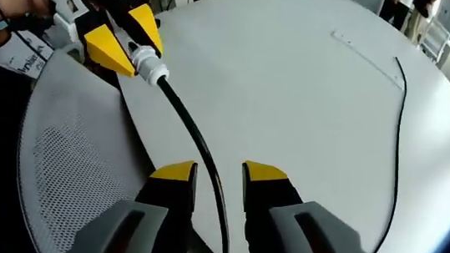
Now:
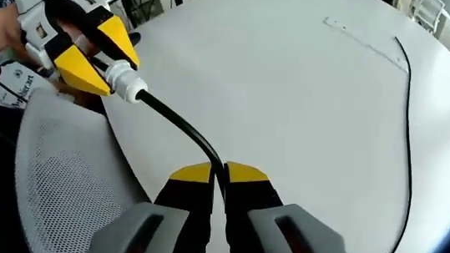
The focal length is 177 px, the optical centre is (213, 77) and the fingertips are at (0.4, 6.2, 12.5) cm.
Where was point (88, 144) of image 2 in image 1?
[100, 116]
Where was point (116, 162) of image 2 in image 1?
[127, 137]
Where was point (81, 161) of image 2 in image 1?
[91, 133]
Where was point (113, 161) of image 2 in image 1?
[123, 136]
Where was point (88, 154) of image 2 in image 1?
[98, 126]
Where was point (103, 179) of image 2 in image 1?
[113, 151]
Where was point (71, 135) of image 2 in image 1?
[84, 106]
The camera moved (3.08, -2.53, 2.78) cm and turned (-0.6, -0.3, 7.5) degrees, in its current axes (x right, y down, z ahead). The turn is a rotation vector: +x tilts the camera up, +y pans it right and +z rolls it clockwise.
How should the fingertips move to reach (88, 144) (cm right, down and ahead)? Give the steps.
Same point in image 1: (100, 116)
Lens distortion: too large to triangulate
Estimated depth: about 22.9 cm
Right of the camera: about -21.4 cm
Down from the camera: about 11.5 cm
From the fingertips = (right, down, depth) - fingertips = (-21.4, 11.5, 22.9) - (0.4, 6.2, 12.5) = (-21.8, 5.3, 10.4) cm
Between the fingers? no
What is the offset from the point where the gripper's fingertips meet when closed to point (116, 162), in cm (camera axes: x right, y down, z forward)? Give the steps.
Same point in image 1: (127, 137)
Lens distortion: too large to triangulate
Estimated depth: about 24.9 cm
Right of the camera: about -17.0 cm
Down from the camera: about 14.9 cm
From the fingertips = (right, down, depth) - fingertips = (-17.0, 14.9, 24.9) - (0.4, 6.2, 12.5) = (-17.4, 8.7, 12.4) cm
Between the fingers? no
